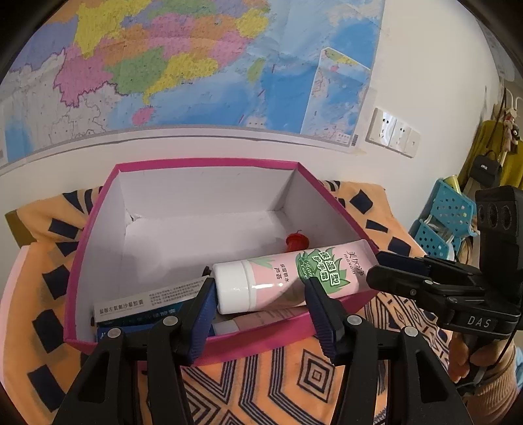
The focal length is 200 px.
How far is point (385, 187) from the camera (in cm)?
51.5
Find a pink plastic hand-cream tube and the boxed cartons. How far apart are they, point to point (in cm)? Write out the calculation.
Pink plastic hand-cream tube: pixel (288, 281), depth ~ 12.2 cm
Boxed cartons: pixel (144, 304), depth ~ 13.9 cm
Gap in the image plane ~ 11.8 cm
Depth gap = 13.9 - 12.2 = 1.7 cm
Distance = sqrt(gap in the image plane**2 + depth gap**2) = sqrt(11.8**2 + 1.7**2) = 11.9 cm
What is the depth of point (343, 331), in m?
0.069
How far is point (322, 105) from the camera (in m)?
0.309
